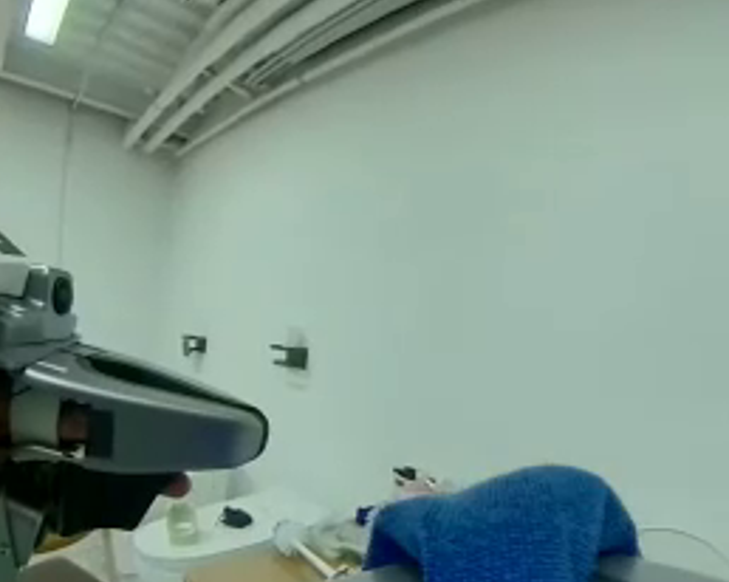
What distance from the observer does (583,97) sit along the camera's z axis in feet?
4.00

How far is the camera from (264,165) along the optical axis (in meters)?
2.72

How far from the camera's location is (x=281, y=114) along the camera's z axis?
8.887 feet

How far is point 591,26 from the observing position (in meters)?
1.24

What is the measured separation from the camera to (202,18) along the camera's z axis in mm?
2467

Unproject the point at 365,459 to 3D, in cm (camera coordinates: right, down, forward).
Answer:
(-1.7, 65.8, 164.3)

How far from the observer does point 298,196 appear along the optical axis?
2.33m

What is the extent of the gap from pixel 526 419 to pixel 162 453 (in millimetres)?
1185

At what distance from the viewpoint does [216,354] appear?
9.038 ft

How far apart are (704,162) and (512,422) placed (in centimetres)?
95.7

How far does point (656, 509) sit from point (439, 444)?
0.74 metres

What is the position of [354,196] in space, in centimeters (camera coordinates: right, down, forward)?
(-5.2, -42.4, 197.3)

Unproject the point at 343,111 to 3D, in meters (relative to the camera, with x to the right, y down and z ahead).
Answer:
(-0.137, -0.909, 2.197)

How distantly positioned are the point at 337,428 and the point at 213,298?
4.954 feet

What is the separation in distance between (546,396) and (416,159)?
1.08 m

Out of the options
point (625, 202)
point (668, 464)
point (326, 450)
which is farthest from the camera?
point (326, 450)

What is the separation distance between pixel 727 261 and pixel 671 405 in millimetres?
413

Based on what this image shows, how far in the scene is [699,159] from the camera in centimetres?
91.2

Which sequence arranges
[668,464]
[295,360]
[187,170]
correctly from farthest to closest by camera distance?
[187,170] > [295,360] > [668,464]

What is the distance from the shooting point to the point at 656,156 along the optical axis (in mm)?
1007

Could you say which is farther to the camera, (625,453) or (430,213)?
(430,213)

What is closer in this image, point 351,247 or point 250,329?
point 351,247
